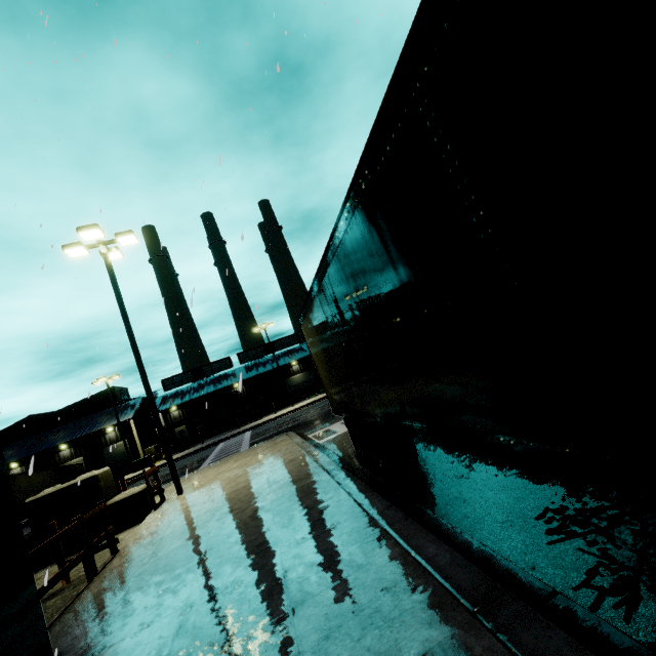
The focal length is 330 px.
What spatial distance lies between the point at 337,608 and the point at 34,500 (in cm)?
1132

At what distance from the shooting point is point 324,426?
50.9ft

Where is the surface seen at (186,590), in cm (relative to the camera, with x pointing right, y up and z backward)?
(-192, -355, -443)

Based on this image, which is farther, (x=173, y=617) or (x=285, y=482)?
(x=285, y=482)

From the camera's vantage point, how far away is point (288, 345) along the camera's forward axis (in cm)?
5669

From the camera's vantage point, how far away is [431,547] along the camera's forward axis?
10.7 ft

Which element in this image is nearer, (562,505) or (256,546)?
(562,505)

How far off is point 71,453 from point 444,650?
164 feet

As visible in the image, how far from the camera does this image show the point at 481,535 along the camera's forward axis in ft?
11.9

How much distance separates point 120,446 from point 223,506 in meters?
41.4

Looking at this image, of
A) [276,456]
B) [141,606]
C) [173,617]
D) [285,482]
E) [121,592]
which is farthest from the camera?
[276,456]

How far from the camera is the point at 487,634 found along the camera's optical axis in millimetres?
2191

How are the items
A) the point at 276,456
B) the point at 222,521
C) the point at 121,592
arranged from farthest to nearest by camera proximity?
the point at 276,456 > the point at 222,521 > the point at 121,592

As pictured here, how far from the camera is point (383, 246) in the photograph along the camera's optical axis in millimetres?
3289

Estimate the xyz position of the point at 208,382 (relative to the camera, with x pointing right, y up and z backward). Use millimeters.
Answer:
(-17373, -7978, -47719)

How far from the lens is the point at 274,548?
462 centimetres

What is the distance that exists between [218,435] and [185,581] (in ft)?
133

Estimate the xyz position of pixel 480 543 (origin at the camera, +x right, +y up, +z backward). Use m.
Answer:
(1.57, -2.23, -3.38)

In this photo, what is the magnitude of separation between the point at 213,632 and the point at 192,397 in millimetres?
44296

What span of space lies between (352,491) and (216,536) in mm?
2702

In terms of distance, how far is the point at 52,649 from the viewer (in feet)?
14.0

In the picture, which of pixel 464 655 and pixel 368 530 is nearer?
pixel 464 655

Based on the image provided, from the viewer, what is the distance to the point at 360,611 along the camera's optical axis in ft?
9.32
